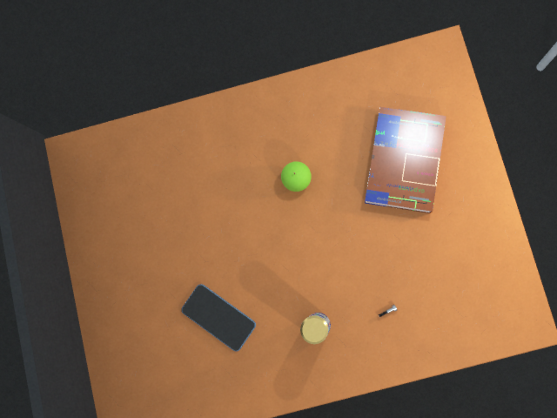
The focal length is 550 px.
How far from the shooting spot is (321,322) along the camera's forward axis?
3.426 ft

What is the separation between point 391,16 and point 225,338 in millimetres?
1432

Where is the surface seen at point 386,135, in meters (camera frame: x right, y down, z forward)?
(0.233, -0.158, 1.178)

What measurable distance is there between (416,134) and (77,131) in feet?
2.517

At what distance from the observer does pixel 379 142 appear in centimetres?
117.8

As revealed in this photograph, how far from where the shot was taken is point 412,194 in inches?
45.44

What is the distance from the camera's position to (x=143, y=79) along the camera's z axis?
2153mm

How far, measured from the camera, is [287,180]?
1172mm

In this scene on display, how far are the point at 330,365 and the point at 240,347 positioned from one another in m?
0.193

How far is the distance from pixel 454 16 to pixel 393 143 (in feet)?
3.646

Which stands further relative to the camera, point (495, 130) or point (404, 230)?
point (495, 130)

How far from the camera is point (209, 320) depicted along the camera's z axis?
1.199 meters

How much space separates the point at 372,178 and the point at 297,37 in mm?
1104

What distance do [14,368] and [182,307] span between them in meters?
1.185

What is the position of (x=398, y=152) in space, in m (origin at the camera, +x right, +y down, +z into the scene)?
(0.255, -0.120, 1.170)

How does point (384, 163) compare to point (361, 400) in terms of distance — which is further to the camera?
point (361, 400)

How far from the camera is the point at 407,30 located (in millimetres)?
2048

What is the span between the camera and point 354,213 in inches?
47.18

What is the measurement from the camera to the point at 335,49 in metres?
2.073

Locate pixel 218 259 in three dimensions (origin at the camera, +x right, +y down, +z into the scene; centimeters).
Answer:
(-13.0, 11.1, 122.2)

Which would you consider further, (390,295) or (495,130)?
(495,130)
